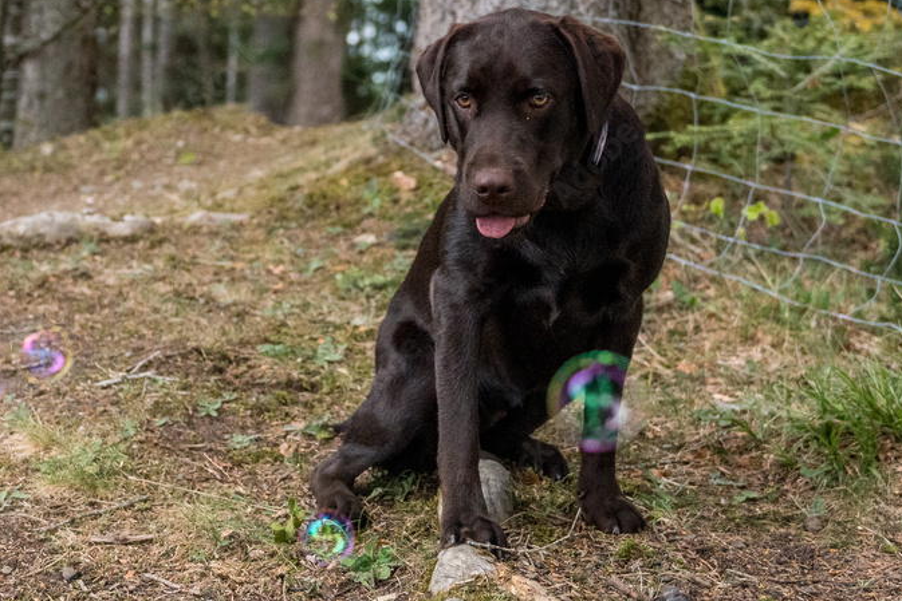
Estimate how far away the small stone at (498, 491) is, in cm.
311.7
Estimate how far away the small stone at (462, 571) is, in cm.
260.5
